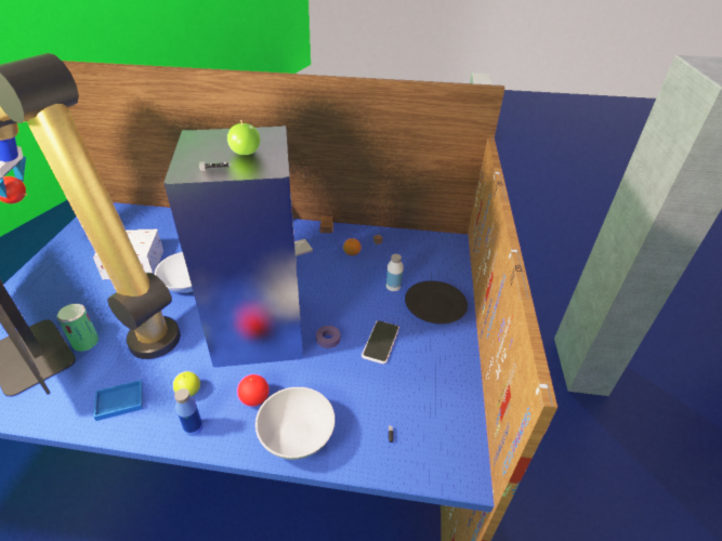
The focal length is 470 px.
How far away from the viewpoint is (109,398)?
1138 millimetres

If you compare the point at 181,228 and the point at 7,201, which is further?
the point at 7,201

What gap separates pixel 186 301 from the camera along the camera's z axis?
4.623 feet

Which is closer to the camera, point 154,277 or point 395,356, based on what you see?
point 154,277

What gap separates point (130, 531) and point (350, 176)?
1462 millimetres

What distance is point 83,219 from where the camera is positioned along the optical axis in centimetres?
101.1

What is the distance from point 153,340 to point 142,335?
3.0cm

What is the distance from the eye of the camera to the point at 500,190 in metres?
1.235

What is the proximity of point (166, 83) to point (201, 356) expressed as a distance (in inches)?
35.39

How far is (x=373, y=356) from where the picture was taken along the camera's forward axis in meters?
1.260

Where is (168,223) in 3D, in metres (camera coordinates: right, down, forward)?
(-0.716, -0.175, 1.720)

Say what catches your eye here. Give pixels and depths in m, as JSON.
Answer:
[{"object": "bottle", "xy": [394, 273], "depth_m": 1.424}, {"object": "bowl", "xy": [294, 423], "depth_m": 1.104}, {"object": "phone", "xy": [380, 342], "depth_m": 1.298}]

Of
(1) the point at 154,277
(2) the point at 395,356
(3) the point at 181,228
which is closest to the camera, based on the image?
(3) the point at 181,228

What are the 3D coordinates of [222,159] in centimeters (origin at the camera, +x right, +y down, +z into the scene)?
(-28.5, -22.9, 95.3)

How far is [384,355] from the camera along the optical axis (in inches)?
49.76

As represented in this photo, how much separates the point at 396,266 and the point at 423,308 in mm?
149

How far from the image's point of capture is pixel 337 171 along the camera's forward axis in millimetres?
1630

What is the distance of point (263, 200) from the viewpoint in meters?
0.928
